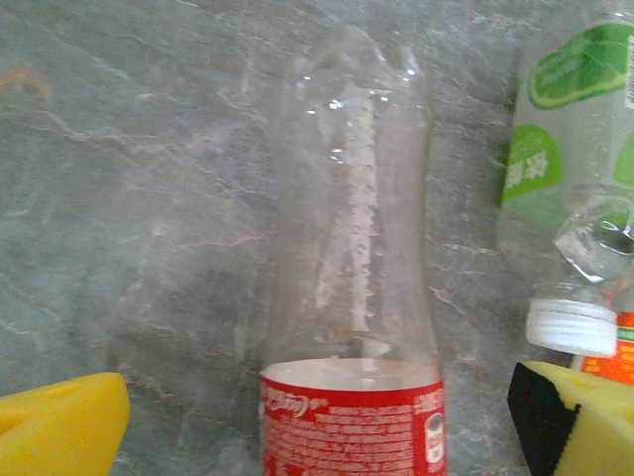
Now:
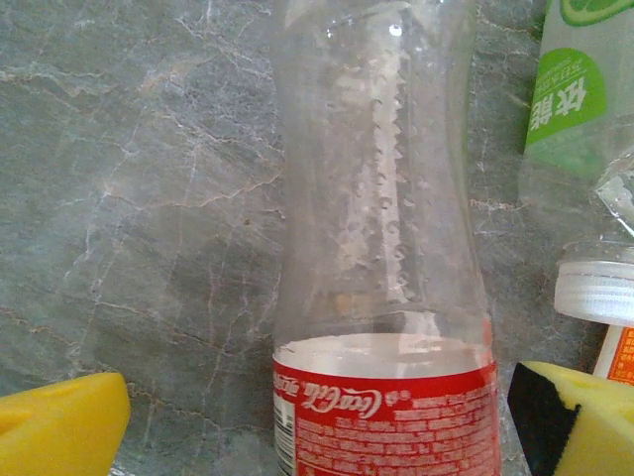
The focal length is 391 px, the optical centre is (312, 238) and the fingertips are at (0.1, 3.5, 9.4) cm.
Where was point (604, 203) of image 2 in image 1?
[562, 252]
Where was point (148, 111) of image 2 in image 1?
[193, 166]
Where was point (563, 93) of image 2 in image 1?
[530, 161]
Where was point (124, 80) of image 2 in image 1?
[174, 141]
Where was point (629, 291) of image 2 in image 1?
[585, 325]
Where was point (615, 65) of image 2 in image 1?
[568, 144]
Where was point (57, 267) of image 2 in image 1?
[115, 293]
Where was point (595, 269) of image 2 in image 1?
[558, 306]
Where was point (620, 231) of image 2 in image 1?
[576, 275]
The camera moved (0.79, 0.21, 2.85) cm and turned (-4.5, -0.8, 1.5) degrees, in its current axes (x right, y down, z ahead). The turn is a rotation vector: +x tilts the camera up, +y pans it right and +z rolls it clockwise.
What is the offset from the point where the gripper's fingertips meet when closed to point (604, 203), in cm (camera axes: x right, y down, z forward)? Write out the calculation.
Match in image 1: (562, 252)
Lens distortion: small
Without the rotation = (562, 252) rotated by (4.5, 0.8, -1.5) degrees = (570, 215)
Disparity in x = 570 - 604 = -34 px
Pixels from centre = 570 - 312 = 258 px
Depth = (focal length · move right - pixels from centre · move ahead) / disparity = (391 · 0.79 - 258 · 2.85) / (-34) = (308.89 - 735.3) / (-34) = -426.41 / (-34) = 12.5 cm
Right of the camera ≈ 9.5 cm
Down from the camera ≈ -1.1 cm
Offset = (right, down, depth) - fingertips = (9.5, -1.1, 12.5) - (0.1, 3.5, 9.4) = (9.4, -4.6, 3.1) cm
Is that point where the fingertips would close? no
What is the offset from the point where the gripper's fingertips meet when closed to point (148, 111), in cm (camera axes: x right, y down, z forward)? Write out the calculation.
Match in image 1: (193, 166)
Lens distortion: small
Without the rotation = (193, 166) rotated by (4.5, 0.8, -1.5) degrees = (195, 137)
Disparity in x = 195 - 148 = 47 px
Pixels from centre = 195 - 312 = -117 px
Depth = (focal length · move right - pixels from centre · move ahead) / disparity = (391 · 0.79 - (-117) · 2.85) / 47 = (308.89 - (-333.45)) / 47 = 642.34 / 47 = 13.7 cm
Right of the camera = (x - centre x) · depth / focal length = (148 - 312) · 13.7 / 391 = -5.7 cm
Down from the camera = (y - centre y) · depth / focal length = (111 - 238) · 13.7 / 391 = -4.4 cm
Offset = (right, down, depth) - fingertips = (-5.7, -4.4, 13.7) - (0.1, 3.5, 9.4) = (-5.8, -7.9, 4.3) cm
Is that point where the fingertips would close? no
